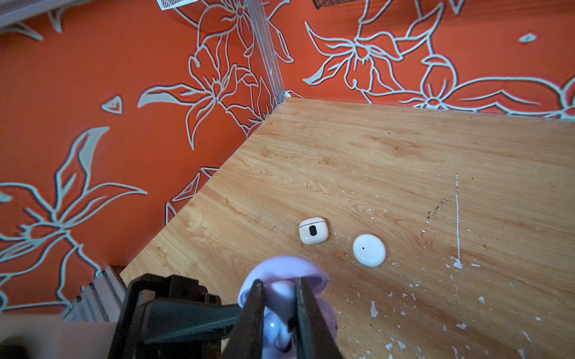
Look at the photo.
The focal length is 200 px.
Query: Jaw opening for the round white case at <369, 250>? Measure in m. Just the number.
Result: 0.049
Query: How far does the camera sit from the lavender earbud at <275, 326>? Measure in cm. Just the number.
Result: 8.9
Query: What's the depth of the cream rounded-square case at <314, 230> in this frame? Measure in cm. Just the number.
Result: 37.0
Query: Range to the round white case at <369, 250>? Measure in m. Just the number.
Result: 0.324
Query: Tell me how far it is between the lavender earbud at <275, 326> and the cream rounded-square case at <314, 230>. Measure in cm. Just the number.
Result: 29.0
